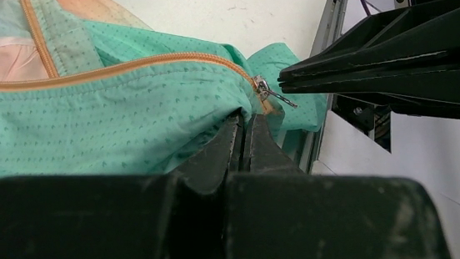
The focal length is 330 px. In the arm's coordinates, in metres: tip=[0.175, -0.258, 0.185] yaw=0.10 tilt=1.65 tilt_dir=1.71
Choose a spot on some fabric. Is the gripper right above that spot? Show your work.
Fabric: pixel (106, 95)
Going straight down, the gripper lands at: (153, 240)
Offset right in the picture ≈ -0.064 m
Offset up in the picture ≈ 0.023 m
Picture right, in the arm's axes = (cos(yaw), sin(yaw)) = (cos(0.10), sin(0.10)) = (0.995, 0.100)
Picture up, in the arm's axes = (-sin(yaw), cos(yaw)) = (-0.100, 0.995)
Move = offset right * picture right + offset up * picture up = -0.064 * (0.995, 0.100) + 0.023 * (-0.100, 0.995) = (-0.066, 0.016) m
Goal = tip + move = (0.175, -0.258) + (-0.066, 0.016) = (0.109, -0.242) m
Distance to move = sqrt((-0.066)^2 + 0.016^2) = 0.068 m
Lined up (within 0.02 m)? 0.068 >= 0.02, so no
